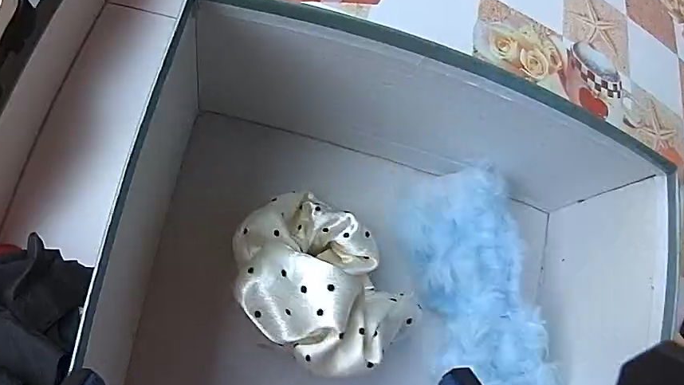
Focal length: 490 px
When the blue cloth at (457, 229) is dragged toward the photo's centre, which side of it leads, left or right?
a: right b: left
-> b
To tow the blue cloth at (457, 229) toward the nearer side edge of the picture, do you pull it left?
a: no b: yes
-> a
